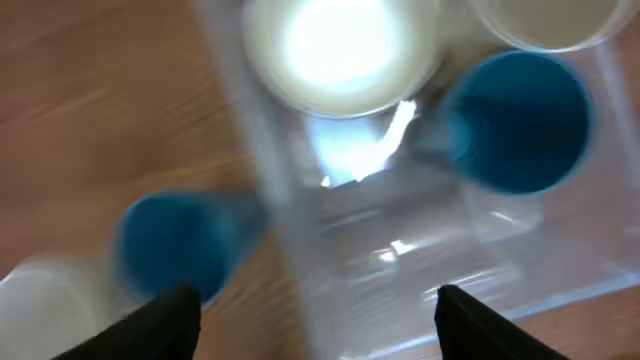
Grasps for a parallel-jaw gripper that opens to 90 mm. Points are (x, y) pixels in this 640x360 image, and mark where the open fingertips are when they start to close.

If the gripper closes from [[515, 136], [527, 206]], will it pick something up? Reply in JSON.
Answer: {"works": true}

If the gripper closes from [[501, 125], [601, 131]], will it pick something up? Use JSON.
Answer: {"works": true}

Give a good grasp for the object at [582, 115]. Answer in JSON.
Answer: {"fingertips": [[438, 169], [574, 179]]}

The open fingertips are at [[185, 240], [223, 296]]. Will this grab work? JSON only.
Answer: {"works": true}

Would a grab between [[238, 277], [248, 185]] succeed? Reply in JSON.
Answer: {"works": false, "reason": "off_balance"}

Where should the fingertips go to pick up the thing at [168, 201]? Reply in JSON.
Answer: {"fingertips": [[163, 187], [164, 295]]}

